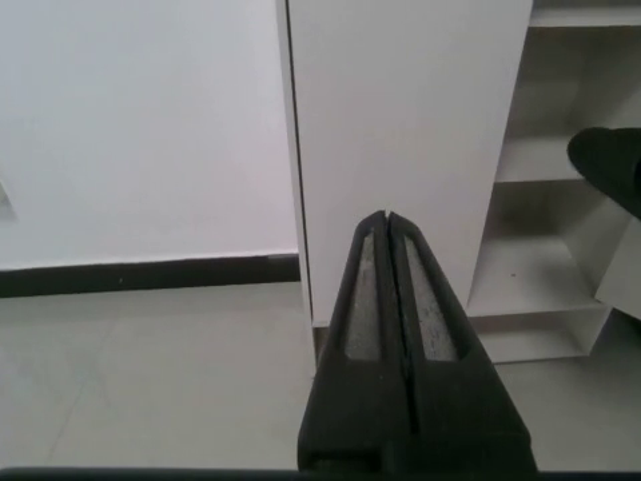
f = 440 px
Question: Given 140 centimetres, is the spot at pixel 266,397 nearer the camera than that?
Answer: yes

Question: Has the spot at pixel 208,67 got more than 47 centimetres of space between it and the camera?
Answer: yes

Question: is the spot at pixel 55,48 nearer to camera compared to the spot at pixel 406,151
Answer: no

Question: please estimate depth for the spot at pixel 123,460
Report lengths in centimetres. Number only.
Answer: 70.1

Question: From this vantage point, how far off is the spot at pixel 51,182 in centimetres? Number only.
Answer: 88.6

Question: Estimate the distance from the camera to the spot at pixel 62,60. Report lengths in centimetres. Number only.
Answer: 76.9

Question: How far is the spot at pixel 406,151 from the spot at pixel 55,48 in centimetres? Number only.
Answer: 62.5

